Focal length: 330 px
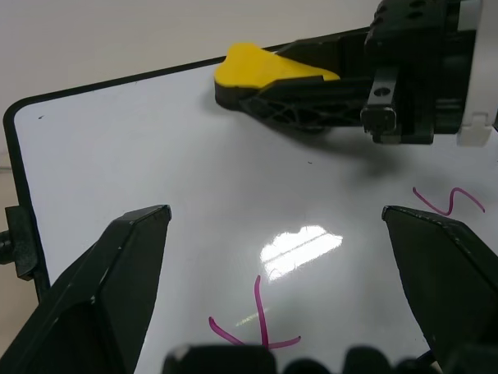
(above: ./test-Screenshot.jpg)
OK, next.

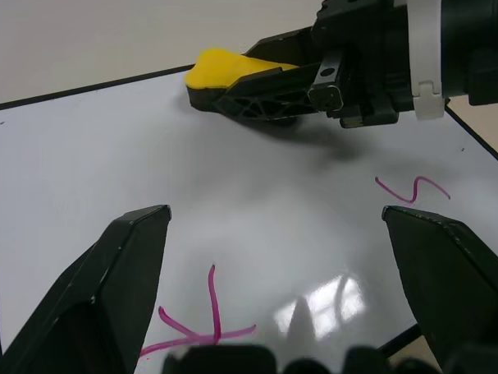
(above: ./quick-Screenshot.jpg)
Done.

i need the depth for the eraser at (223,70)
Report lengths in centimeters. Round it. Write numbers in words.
Nineteen centimetres
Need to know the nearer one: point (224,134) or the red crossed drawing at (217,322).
The red crossed drawing at (217,322)
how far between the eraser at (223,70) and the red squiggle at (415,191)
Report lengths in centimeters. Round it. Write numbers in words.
Fourteen centimetres
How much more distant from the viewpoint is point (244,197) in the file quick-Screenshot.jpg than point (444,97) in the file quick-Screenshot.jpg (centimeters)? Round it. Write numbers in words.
Four centimetres
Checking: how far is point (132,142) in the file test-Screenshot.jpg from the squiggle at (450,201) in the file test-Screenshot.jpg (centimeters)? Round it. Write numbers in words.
Nineteen centimetres
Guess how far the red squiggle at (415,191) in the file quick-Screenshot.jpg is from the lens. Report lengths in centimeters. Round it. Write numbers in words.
Twenty centimetres
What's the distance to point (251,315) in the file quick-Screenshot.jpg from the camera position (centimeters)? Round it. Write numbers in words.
Fourteen centimetres
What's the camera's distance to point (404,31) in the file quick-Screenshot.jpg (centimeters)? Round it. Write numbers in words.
Thirteen centimetres
